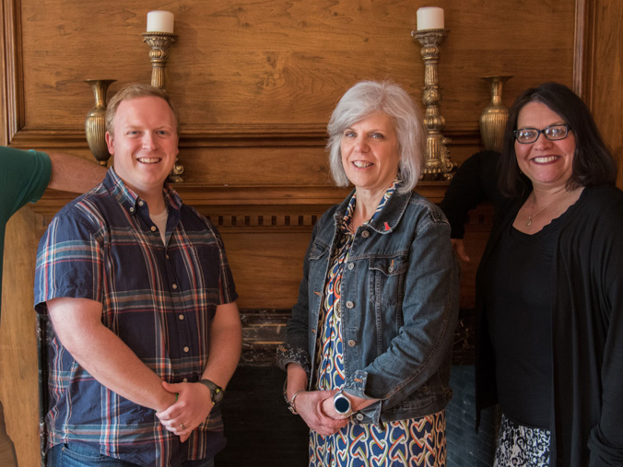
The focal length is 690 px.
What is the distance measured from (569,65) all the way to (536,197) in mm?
676

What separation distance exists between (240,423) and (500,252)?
113 cm

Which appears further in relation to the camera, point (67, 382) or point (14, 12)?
point (14, 12)

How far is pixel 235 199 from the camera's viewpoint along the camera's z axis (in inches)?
85.1

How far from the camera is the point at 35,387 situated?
2161 millimetres

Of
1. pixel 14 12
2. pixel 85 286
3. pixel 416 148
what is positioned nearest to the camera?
pixel 85 286

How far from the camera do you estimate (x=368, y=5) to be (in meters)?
2.30

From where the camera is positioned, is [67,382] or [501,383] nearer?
[67,382]

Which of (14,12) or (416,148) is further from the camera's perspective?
(14,12)

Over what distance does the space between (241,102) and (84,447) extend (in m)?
1.22

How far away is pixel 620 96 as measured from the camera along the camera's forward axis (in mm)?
2337

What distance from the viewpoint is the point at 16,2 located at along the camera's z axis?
2150mm

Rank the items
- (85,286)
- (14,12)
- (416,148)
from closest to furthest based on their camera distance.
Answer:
(85,286) < (416,148) < (14,12)

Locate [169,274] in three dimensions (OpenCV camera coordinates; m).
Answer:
(-0.34, 0.10, 1.61)

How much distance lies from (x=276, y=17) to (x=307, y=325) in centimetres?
104

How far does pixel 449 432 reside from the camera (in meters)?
2.51

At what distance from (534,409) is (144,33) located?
159 centimetres

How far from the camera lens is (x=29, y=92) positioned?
2.18 meters

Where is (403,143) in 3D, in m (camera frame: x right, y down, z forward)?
(0.22, -0.22, 1.75)

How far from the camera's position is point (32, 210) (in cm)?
212

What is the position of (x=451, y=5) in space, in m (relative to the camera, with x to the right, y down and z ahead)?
(0.44, -0.73, 2.34)

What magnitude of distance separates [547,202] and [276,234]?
84cm

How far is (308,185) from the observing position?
2183mm
